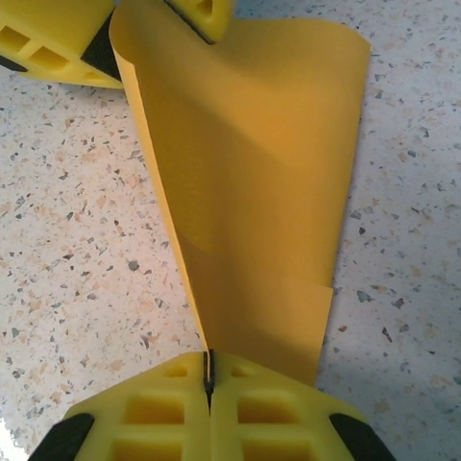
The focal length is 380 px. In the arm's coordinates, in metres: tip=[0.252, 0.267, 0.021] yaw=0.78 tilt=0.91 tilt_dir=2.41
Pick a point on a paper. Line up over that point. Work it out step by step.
Paper: pixel (252, 192)
Where the gripper would land: (214, 378)
Gap right in the picture ≈ 0.014 m
Gap up in the picture ≈ 0.057 m
Picture right, in the arm's axes = (cos(yaw), sin(yaw)) = (cos(0.78), sin(0.78)) = (0.711, 0.703)
Picture up, in the arm's axes = (-sin(yaw), cos(yaw)) = (-0.703, 0.711)
Move = gap right × picture right + gap up × picture up = 0.014 × (0.711, 0.703) + 0.057 × (-0.703, 0.711) = (-0.030, 0.050) m
New position = tip + move = (0.252, 0.267) + (-0.030, 0.050) = (0.222, 0.317) m
Length of the move = √((-0.030)² + 0.050²) = 0.058 m
Lined up to begin with (within 0.02 m)? 0.058 ≥ 0.02, so no
